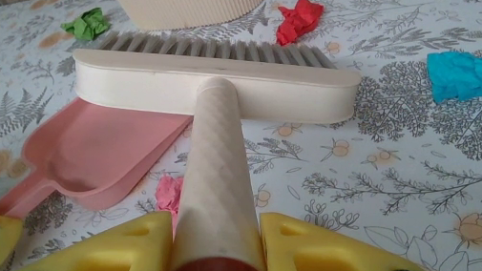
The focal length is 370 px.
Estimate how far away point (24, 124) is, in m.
0.445
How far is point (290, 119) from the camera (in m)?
0.196
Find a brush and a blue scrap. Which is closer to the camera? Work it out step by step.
Brush: pixel (224, 83), depth ≈ 18.0 cm
Blue scrap: pixel (462, 76), depth ≈ 26.4 cm
Compare the depths: 18.0 < 26.4
Closer: brush
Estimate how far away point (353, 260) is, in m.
0.072
